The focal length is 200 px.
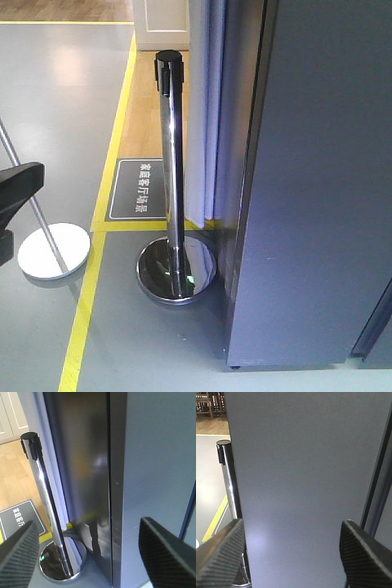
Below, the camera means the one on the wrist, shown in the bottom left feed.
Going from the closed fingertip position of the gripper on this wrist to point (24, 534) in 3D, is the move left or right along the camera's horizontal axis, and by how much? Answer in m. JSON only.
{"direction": "left", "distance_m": 0.030}

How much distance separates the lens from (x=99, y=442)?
0.63 metres

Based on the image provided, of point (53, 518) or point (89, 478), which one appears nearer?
point (89, 478)

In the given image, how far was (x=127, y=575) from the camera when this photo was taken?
0.97 metres

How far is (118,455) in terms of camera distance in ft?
1.85

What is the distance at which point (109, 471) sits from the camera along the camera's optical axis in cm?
64.6

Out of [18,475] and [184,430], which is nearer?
[184,430]

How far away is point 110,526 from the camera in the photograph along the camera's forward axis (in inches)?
32.08

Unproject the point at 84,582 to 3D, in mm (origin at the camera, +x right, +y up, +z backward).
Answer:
(-79, -539, -1216)

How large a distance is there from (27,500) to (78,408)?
1305 mm

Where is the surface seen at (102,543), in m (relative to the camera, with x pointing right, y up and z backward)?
(0.020, -0.258, -1.004)

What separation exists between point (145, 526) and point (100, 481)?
2.073 feet

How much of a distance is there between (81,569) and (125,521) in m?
0.67

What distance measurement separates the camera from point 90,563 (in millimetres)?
1302

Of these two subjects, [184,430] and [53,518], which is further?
[53,518]

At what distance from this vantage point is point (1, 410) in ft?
8.28

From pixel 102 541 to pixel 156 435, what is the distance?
23.60 inches

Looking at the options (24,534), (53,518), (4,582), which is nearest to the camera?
(4,582)

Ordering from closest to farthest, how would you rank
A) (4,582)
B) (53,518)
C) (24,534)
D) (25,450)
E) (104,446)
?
(4,582) → (24,534) → (104,446) → (25,450) → (53,518)

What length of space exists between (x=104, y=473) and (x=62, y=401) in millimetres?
336

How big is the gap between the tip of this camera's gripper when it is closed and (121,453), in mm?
452

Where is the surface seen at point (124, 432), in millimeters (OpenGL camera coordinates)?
(67, 144, -504)

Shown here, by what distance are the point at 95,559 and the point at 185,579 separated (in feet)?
4.14

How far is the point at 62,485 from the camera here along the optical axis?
4.215ft

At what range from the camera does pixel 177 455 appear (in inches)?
26.58

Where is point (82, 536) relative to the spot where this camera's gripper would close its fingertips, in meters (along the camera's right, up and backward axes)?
(-0.099, -0.282, -1.230)

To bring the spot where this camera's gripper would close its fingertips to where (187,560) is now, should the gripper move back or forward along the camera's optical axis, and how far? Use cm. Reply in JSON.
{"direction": "back", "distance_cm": 4.5}
